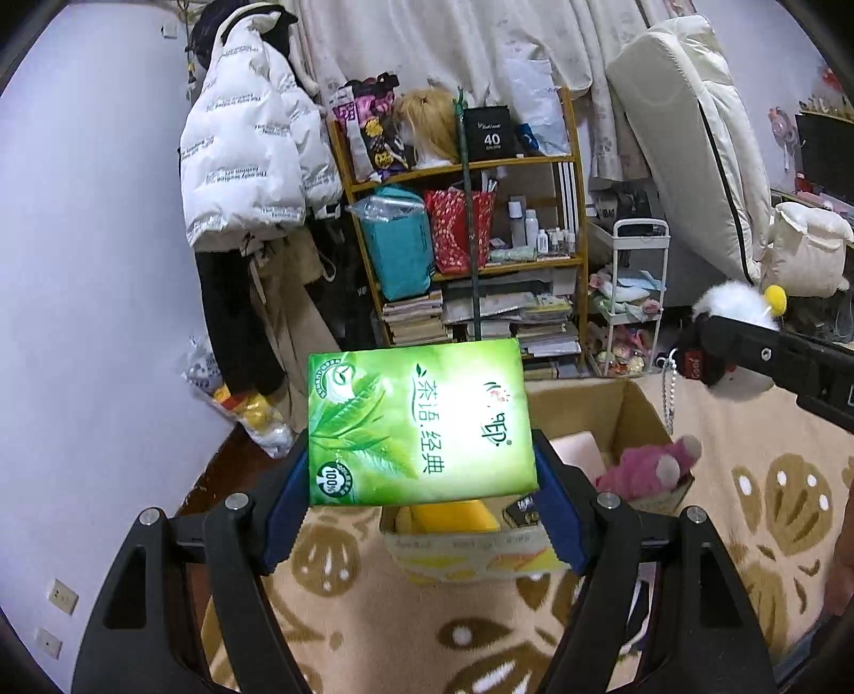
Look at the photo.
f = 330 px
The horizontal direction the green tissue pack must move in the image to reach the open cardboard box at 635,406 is right.
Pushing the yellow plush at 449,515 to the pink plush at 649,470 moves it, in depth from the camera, closer
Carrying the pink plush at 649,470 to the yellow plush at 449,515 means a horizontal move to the left in the frame.
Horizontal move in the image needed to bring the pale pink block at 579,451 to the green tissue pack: left.
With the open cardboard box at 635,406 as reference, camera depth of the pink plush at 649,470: closer.
